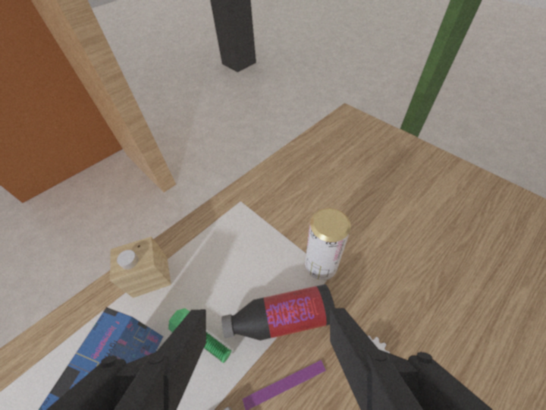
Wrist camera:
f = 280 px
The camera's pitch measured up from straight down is 37°.
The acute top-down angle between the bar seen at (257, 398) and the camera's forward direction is 71°.
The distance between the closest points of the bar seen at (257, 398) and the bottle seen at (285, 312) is 41 millimeters.
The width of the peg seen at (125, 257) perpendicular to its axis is 25 millimeters.
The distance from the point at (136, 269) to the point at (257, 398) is 241 millimeters.
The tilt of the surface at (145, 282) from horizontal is 90°.
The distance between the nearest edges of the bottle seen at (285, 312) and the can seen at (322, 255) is 17 millimeters.
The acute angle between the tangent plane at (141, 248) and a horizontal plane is 2°.
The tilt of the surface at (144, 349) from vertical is 0°.
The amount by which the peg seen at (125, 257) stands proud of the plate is 13 millimeters.
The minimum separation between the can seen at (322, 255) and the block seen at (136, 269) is 225 millimeters.
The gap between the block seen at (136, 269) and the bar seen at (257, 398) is 202 millimeters.
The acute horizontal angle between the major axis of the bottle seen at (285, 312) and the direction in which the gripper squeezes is 11°.
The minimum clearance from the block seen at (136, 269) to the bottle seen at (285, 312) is 114 millimeters.
